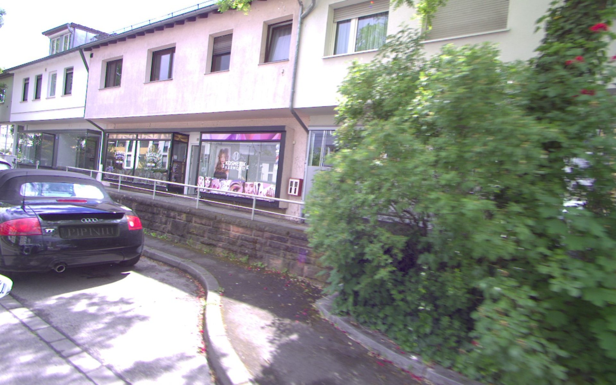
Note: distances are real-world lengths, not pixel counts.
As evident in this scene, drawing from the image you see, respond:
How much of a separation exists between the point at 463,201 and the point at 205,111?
31.7ft

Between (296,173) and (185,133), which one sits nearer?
(296,173)

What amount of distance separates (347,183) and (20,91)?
25.8 m

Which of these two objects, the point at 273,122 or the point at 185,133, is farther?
the point at 185,133

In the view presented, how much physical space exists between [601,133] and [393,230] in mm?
2014

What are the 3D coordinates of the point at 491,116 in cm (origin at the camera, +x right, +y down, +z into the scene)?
(121, -54, 210)

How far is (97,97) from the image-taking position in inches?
559

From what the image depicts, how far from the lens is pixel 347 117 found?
3465mm

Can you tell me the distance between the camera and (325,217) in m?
2.13

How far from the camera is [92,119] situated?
14404 mm

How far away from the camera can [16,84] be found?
19.8m

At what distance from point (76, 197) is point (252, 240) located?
2.75 metres

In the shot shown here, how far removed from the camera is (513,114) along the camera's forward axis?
6.80ft

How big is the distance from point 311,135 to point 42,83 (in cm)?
1789

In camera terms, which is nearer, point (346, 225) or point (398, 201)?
point (398, 201)

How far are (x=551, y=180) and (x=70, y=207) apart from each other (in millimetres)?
5140

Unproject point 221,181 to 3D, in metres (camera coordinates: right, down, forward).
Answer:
(-3.22, -0.69, 11.59)

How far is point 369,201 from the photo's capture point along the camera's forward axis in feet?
9.36

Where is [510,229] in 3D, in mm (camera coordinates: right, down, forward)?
(1320, 177, 2078)

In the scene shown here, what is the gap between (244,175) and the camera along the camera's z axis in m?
11.2

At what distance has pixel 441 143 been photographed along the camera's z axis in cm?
241

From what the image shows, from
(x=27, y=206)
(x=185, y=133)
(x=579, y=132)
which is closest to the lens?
(x=579, y=132)

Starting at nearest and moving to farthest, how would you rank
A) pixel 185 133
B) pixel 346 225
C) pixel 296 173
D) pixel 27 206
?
pixel 346 225 → pixel 27 206 → pixel 296 173 → pixel 185 133
